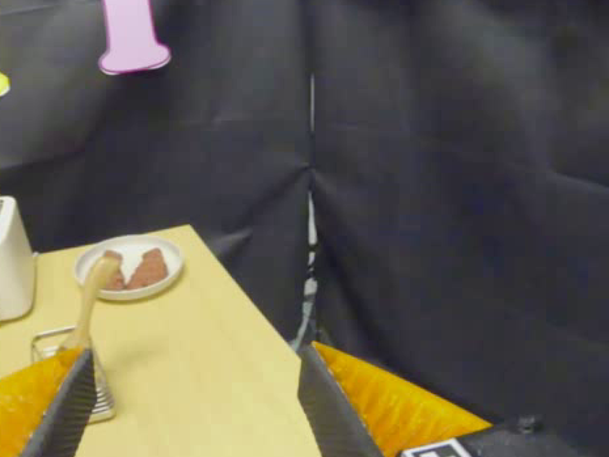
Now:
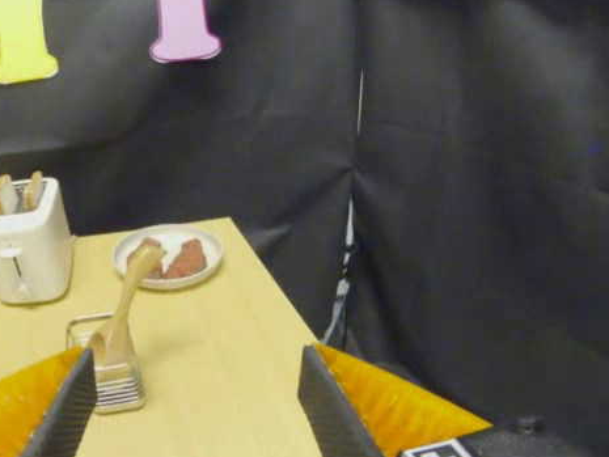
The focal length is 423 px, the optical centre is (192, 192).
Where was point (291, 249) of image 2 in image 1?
[253, 252]
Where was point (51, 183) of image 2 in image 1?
[8, 202]
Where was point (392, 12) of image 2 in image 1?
[339, 10]
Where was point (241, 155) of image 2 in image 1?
[196, 162]
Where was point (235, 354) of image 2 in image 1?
[202, 360]
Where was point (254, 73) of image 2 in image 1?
[205, 80]
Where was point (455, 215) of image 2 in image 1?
[415, 207]
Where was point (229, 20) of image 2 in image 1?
[177, 28]
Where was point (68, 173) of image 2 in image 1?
[25, 191]
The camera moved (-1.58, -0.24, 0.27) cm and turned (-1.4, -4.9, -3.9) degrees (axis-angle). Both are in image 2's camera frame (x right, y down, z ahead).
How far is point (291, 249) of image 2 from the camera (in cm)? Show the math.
In image 1: (253, 252)
Lens distortion: too large to triangulate
Depth by eye: about 117.6 cm
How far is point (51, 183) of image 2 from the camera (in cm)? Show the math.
In image 1: (8, 202)
Lens distortion: too large to triangulate
Depth by eye: about 75.4 cm
